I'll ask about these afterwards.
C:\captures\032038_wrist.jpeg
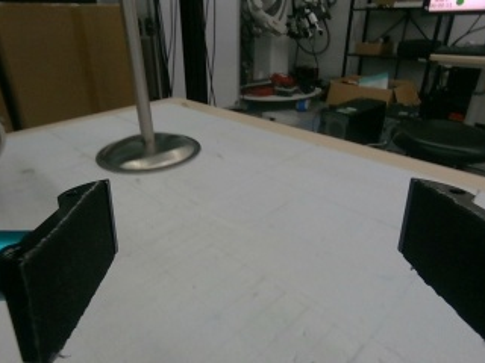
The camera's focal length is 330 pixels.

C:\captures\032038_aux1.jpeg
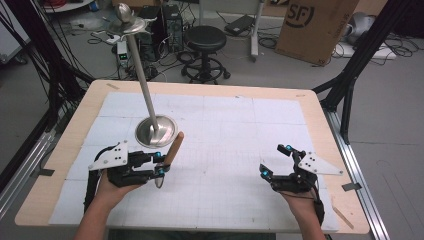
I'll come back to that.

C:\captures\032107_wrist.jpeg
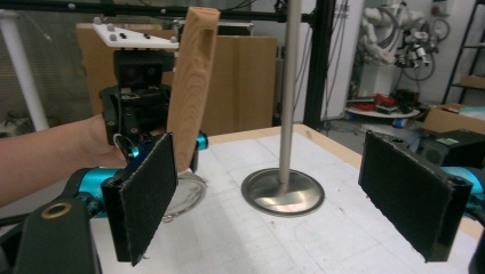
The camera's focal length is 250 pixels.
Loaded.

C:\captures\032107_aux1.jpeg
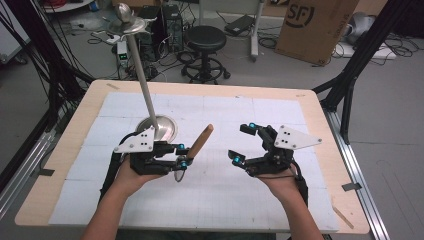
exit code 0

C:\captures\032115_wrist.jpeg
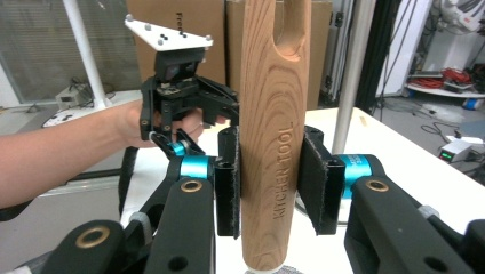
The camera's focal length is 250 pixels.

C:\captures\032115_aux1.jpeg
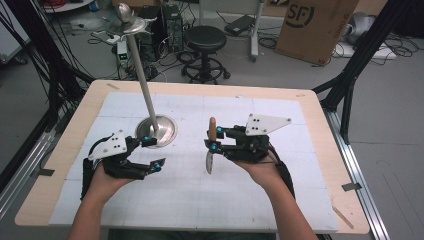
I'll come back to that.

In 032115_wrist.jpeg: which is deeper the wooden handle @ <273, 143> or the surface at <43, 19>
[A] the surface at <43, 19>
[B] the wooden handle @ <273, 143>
[A]
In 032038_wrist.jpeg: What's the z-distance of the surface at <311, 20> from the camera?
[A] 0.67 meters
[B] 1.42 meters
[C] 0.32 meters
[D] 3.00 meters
[D]
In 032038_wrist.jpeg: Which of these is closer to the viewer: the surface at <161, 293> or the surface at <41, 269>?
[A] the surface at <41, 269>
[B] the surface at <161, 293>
[A]
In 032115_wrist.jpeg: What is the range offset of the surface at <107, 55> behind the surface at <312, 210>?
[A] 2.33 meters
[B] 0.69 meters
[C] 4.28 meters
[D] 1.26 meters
[A]
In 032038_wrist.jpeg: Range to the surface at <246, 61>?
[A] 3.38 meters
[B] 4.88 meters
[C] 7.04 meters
[A]
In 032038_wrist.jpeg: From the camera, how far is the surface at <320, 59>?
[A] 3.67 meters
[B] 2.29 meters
[A]
